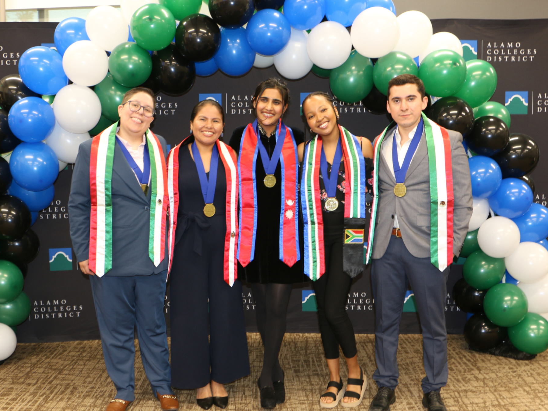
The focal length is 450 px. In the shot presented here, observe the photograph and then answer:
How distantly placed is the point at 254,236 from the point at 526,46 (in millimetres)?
2917

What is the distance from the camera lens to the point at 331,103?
99.0 inches

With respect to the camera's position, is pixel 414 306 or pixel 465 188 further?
pixel 414 306

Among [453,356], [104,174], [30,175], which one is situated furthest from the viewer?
[453,356]

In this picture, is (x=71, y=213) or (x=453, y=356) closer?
(x=71, y=213)

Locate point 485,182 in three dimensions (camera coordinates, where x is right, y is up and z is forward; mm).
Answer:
(1397, 151, 3106)

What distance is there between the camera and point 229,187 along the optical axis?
2494mm

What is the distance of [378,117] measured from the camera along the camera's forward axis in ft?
12.5

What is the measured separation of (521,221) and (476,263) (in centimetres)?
46

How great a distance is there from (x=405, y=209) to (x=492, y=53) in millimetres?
2165

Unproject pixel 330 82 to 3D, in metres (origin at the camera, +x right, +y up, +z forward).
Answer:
(0.39, 0.85, 3.18)

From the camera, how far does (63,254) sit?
12.0 ft

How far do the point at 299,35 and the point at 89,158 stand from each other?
63.9 inches

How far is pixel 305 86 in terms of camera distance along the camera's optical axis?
12.3 feet

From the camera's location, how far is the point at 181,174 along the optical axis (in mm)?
2498

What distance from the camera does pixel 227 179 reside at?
250 centimetres

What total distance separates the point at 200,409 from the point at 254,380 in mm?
469

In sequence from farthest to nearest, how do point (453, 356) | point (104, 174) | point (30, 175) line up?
1. point (453, 356)
2. point (30, 175)
3. point (104, 174)

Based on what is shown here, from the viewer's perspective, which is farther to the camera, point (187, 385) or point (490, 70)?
point (490, 70)

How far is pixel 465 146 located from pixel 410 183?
1.04 m

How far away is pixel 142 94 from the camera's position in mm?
2432

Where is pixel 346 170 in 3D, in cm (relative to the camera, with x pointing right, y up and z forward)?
(40, 19, 252)

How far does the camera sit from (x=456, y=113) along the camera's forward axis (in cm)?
293
